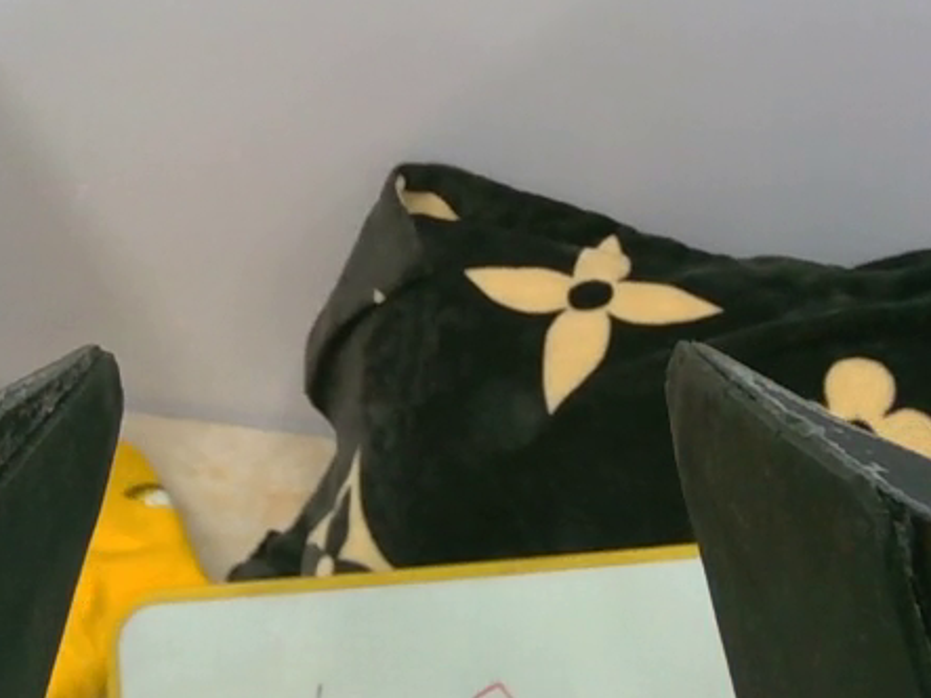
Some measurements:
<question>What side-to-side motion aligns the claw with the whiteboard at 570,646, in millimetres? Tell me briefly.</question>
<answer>About 80 millimeters right, I think.</answer>
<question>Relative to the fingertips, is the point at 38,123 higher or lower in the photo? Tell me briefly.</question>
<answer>The point at 38,123 is higher in the photo.</answer>
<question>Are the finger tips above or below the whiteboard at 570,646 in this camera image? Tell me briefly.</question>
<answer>The finger tips appear above the whiteboard at 570,646 in the camera image.</answer>
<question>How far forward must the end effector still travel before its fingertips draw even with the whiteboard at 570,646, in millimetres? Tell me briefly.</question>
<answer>Around 56 millimeters to go.</answer>
